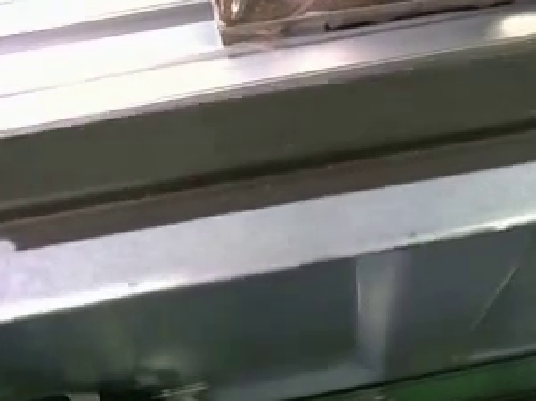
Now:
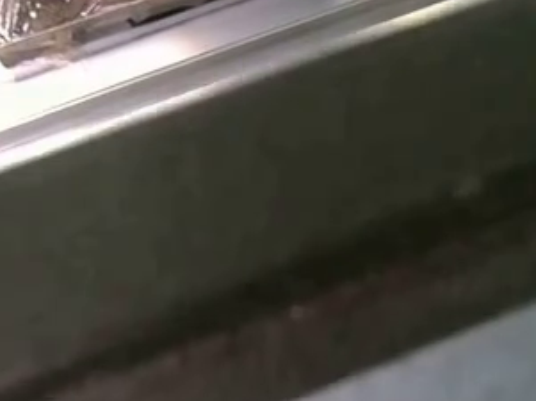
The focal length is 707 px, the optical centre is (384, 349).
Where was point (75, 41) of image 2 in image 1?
[281, 35]
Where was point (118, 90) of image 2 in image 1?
[306, 76]
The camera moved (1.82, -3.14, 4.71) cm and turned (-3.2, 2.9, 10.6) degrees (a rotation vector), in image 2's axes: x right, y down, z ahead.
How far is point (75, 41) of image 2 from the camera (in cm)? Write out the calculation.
Same point in image 1: (281, 35)
Lens distortion: small
Without the rotation = (281, 35) rotated by (3.2, -2.9, -10.6) degrees = (179, 12)
Disparity in x = 179 − 75 = 104 px
Pixels from centre = 179 − 384 = -205 px
Depth = (focal length × move right − pixels from centre × move ahead) / disparity = (707 × 1.82 − (-205) × 4.71) / 104 = (1286.74 − (-965.55)) / 104 = 2252.29 / 104 = 21.7 cm
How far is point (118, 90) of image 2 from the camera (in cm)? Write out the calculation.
Same point in image 1: (306, 76)
Lens distortion: small
Without the rotation = (306, 76) rotated by (3.2, -2.9, -10.6) degrees = (213, 50)
Disparity in x = 213 − 118 = 95 px
Pixels from centre = 213 − 384 = -171 px
Depth = (focal length × move right − pixels from centre × move ahead) / disparity = (707 × 1.82 − (-171) × 4.71) / 95 = (1286.74 − (-805.41)) / 95 = 2092.15 / 95 = 22.0 cm
